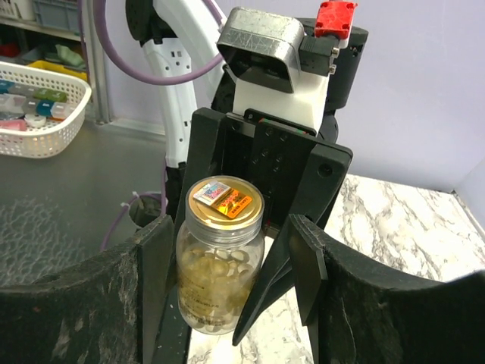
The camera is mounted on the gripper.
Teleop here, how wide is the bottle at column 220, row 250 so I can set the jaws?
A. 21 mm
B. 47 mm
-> B.
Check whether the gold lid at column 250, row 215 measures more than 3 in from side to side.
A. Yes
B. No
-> B.
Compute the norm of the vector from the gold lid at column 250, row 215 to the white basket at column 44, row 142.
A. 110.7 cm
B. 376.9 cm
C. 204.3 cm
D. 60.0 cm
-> D.
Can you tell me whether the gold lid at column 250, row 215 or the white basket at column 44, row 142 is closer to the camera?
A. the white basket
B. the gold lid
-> B.
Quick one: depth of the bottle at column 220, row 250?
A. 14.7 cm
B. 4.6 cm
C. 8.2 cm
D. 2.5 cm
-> A.
